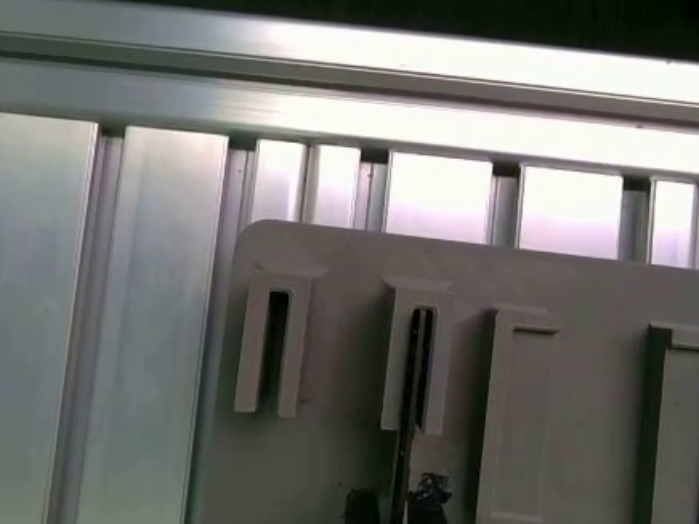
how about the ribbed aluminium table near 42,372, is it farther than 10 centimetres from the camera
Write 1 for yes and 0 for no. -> 1
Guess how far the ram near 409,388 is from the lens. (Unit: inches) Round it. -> 6 inches, roughly.
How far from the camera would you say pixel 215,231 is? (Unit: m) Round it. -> Looks like 0.19 metres.
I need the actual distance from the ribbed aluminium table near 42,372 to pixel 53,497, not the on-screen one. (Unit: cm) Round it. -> Best guess: 4 centimetres.
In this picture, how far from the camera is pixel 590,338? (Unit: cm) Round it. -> Depth: 18 centimetres.
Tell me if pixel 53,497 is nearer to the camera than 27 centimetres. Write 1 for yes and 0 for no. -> 1
